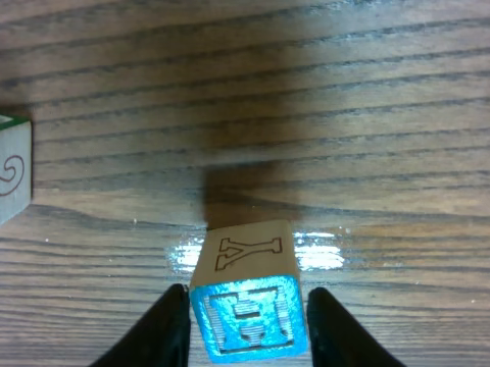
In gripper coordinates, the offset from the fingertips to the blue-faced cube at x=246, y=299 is 0.3 centimeters to the left, 0.6 centimeters up and 0.5 centimeters back.
